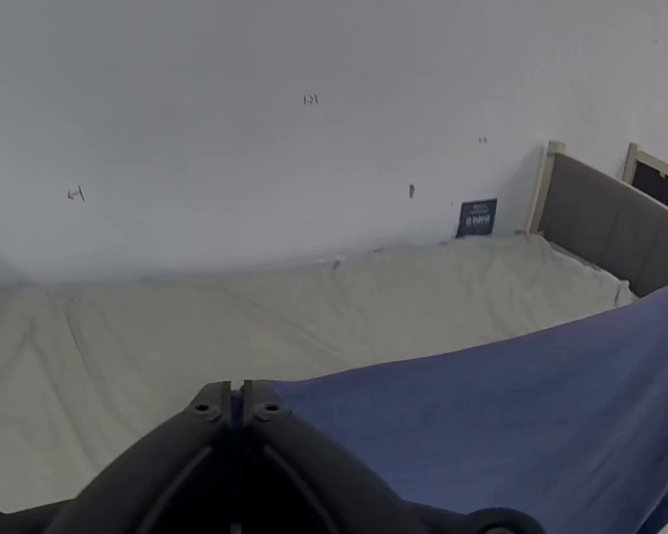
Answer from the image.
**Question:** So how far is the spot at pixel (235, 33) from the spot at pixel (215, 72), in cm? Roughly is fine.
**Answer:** 11 cm

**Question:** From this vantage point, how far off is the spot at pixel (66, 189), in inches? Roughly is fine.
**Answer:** 31 in

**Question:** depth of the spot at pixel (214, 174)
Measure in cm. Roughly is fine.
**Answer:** 91 cm

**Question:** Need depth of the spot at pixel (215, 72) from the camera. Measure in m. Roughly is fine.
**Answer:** 0.78 m

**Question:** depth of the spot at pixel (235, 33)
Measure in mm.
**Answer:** 745 mm

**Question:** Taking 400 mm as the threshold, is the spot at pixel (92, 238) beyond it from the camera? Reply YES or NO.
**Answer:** YES

